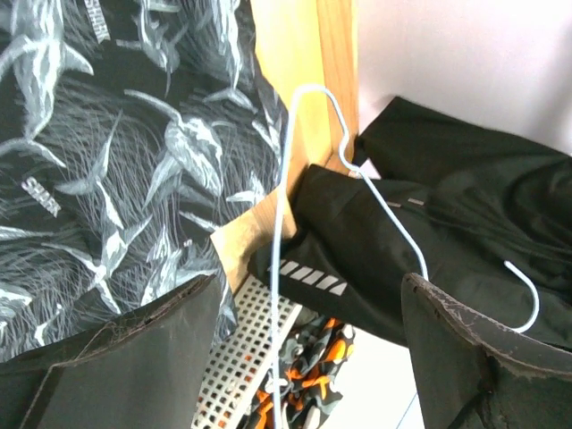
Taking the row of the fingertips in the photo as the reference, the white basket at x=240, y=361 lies below it.
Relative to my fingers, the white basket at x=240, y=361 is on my left.
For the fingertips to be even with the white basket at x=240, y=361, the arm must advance 0.099m.
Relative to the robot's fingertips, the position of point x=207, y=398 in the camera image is lower.
